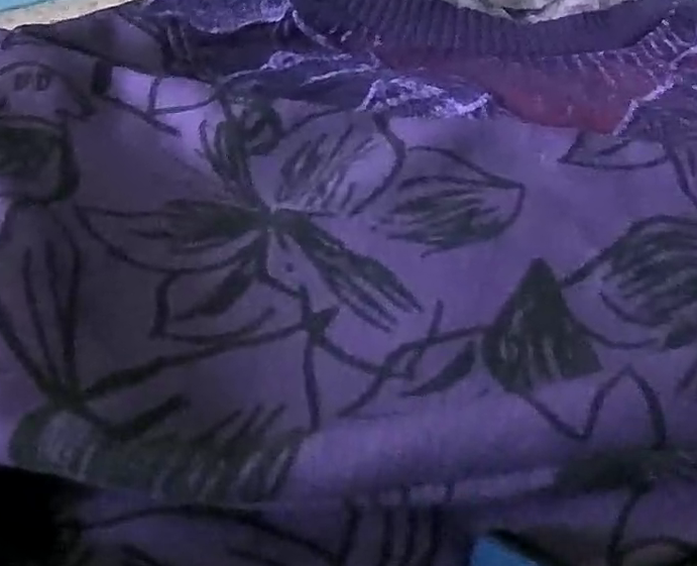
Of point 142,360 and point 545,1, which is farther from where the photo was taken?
point 545,1

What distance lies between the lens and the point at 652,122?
246mm

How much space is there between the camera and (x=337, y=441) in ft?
0.486

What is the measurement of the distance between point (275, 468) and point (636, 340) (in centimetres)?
8.8

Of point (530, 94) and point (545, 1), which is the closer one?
point (530, 94)

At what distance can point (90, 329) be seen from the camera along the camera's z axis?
0.495ft

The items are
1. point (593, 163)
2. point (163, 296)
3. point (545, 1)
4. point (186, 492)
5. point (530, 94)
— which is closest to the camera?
point (186, 492)

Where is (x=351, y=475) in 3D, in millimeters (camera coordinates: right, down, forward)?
(1, 37, 143)

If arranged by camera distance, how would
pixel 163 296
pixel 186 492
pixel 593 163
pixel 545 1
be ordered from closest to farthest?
pixel 186 492 → pixel 163 296 → pixel 593 163 → pixel 545 1

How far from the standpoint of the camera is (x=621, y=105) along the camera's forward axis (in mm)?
253

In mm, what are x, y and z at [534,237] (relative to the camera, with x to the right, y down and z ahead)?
(46, -12, 188)

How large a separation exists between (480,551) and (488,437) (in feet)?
0.090

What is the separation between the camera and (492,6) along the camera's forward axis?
288mm

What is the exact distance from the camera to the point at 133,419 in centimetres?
13.9

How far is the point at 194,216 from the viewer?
187 millimetres

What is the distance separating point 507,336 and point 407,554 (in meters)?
0.055

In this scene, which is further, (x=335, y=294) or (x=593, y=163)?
(x=593, y=163)

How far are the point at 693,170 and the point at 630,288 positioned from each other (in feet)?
0.194

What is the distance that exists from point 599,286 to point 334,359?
68 millimetres

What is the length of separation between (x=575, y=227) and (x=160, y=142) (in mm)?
114

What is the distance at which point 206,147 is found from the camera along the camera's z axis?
204 millimetres

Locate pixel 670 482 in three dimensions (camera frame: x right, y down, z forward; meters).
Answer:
(0.069, 0.040, 0.148)

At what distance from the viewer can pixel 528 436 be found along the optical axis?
0.493 feet
